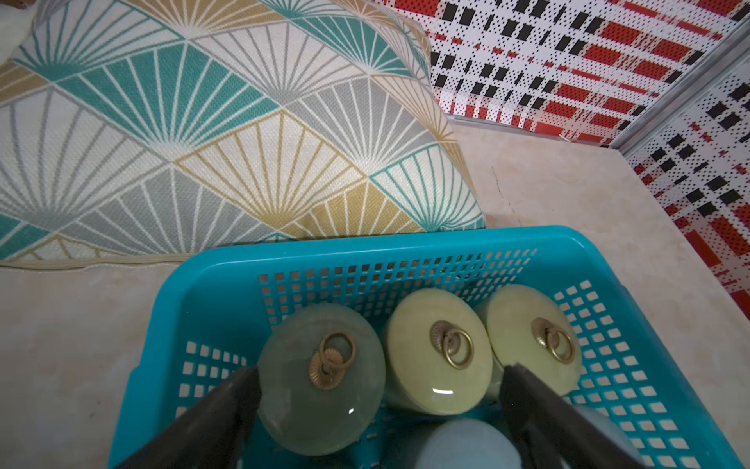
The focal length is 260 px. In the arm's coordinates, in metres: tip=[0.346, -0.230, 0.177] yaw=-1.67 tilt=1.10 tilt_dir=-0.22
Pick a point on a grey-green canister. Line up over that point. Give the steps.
Grey-green canister: pixel (320, 377)
Spot straight below the gripper: (349, 400)
Offset right in the picture ≈ -0.018 m
Offset up in the picture ≈ 0.009 m
Picture right, in the arm's axes = (cos(yaw), sin(yaw)) = (cos(-1.67), sin(-1.67)) = (-0.099, -0.995)
Picture up, in the arm's axes = (-sin(yaw), cos(yaw)) = (0.995, -0.099)
Move = offset right * picture right + offset up * picture up = -0.018 * (-0.099, -0.995) + 0.009 * (0.995, -0.099) = (0.011, 0.017) m
Goal = tip + move = (0.346, -0.230) + (0.011, 0.017) = (0.357, -0.213) m
Distance to move = sqrt(0.011^2 + 0.017^2) = 0.02025 m
Lined up before moving (within 0.02 m)? 0.02025 >= 0.02, so no
